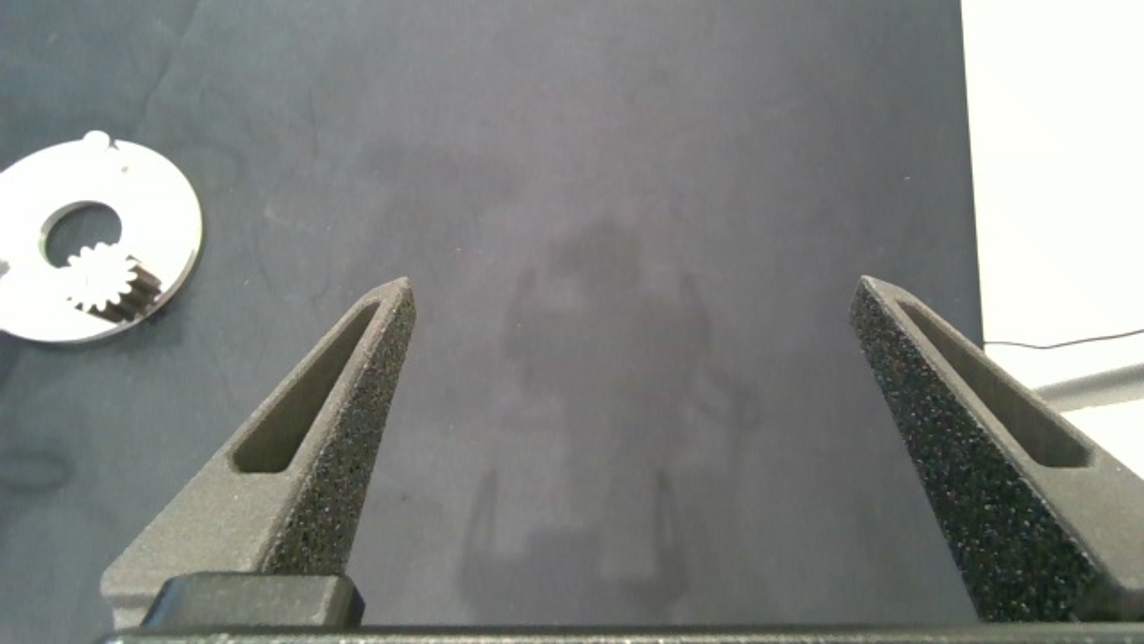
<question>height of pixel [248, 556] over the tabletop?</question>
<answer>28.5 centimeters</answer>
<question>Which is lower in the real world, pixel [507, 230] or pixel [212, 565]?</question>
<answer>Pixel [507, 230]</answer>
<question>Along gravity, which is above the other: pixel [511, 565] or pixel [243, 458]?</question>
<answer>Pixel [243, 458]</answer>
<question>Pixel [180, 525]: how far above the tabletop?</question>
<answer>28.3 centimeters</answer>
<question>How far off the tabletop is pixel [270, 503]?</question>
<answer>28.1 centimeters</answer>
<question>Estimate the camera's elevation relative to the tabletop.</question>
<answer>36.0 centimeters</answer>
